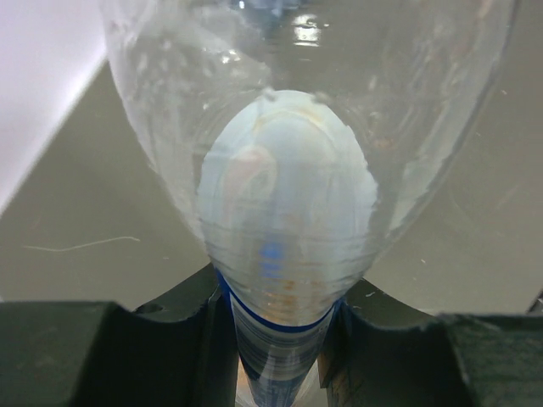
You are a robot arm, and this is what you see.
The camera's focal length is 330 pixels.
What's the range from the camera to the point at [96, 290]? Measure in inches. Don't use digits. nineteen inches
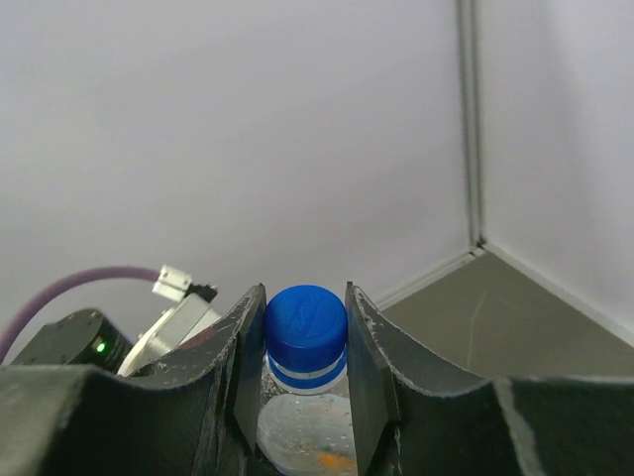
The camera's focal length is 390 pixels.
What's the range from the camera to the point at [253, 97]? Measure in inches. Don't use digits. twenty-four inches
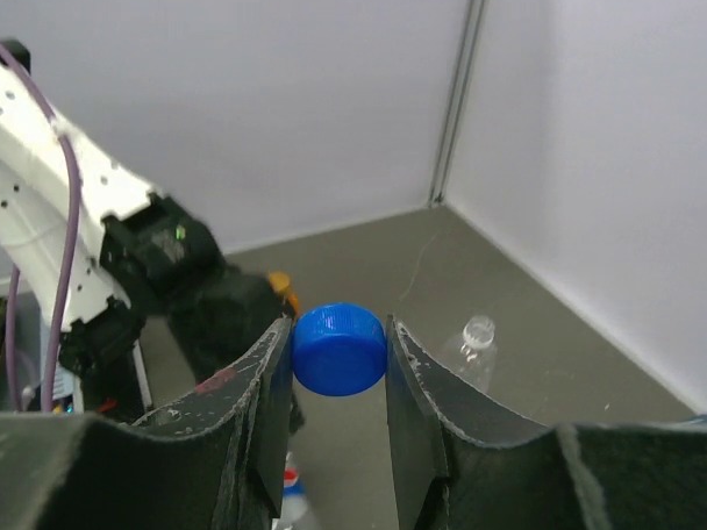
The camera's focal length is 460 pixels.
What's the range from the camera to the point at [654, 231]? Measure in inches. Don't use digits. twenty-eight inches
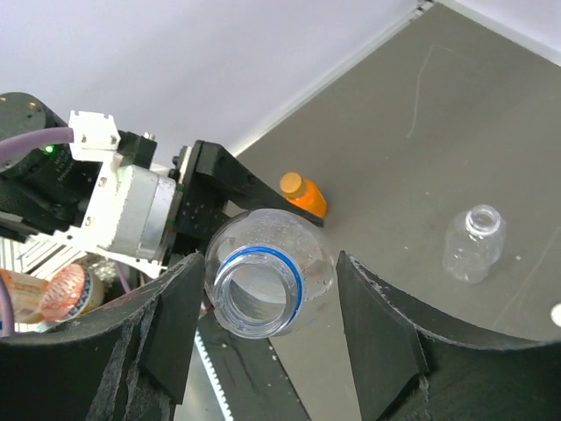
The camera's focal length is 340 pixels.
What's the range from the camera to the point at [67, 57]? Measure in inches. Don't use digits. twenty-two inches
